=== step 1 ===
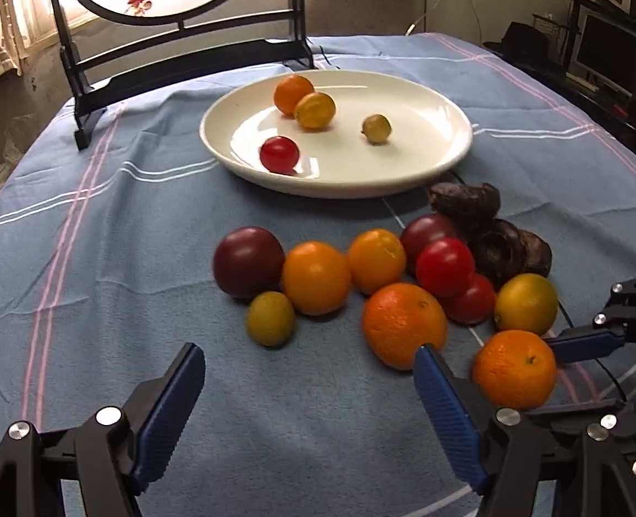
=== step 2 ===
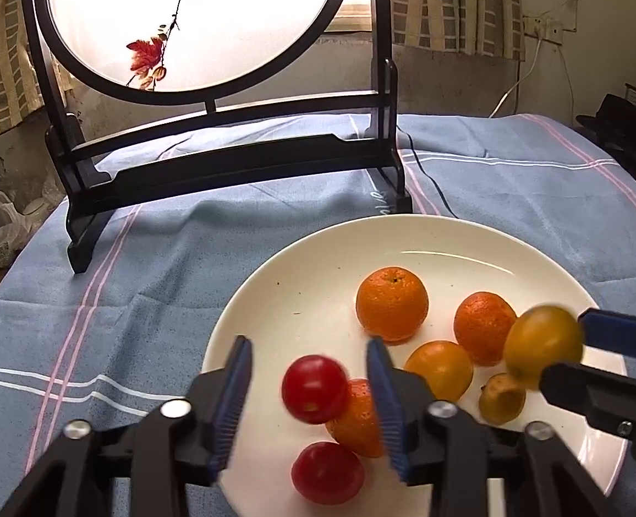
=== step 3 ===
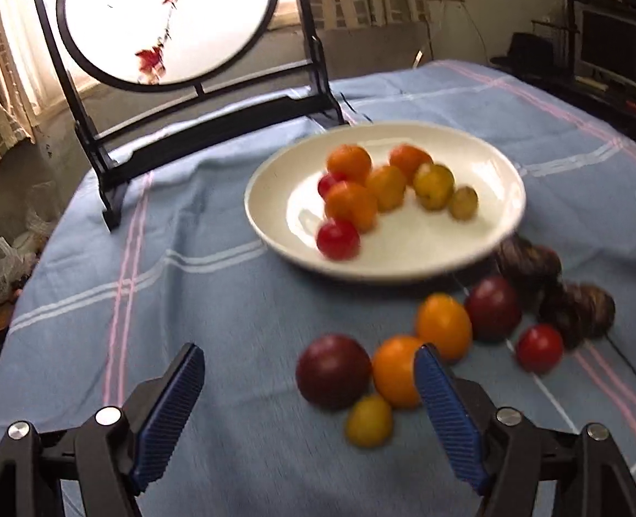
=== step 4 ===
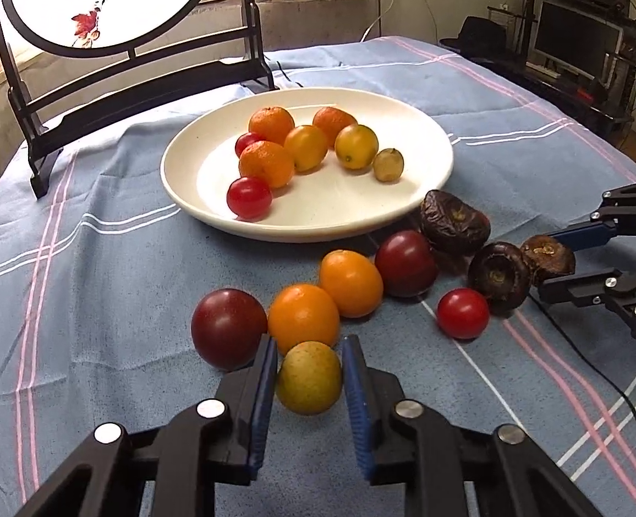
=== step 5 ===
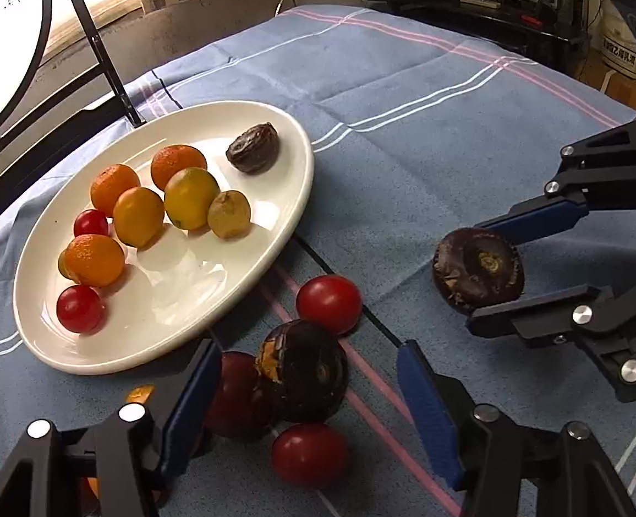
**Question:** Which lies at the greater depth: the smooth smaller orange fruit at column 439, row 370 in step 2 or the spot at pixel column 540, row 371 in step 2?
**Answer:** The smooth smaller orange fruit at column 439, row 370 in step 2

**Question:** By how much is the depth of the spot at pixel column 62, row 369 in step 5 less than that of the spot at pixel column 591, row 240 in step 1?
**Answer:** 0.079 meters

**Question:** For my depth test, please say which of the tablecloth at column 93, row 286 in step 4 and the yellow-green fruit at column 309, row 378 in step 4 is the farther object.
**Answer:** The tablecloth

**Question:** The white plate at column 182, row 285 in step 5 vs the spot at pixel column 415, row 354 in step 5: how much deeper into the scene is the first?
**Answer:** Roughly 0.087 meters

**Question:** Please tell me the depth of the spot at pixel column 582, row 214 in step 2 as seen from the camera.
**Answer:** Roughly 0.309 meters

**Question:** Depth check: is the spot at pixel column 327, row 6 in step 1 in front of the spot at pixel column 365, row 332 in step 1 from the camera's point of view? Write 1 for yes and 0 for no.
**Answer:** 0

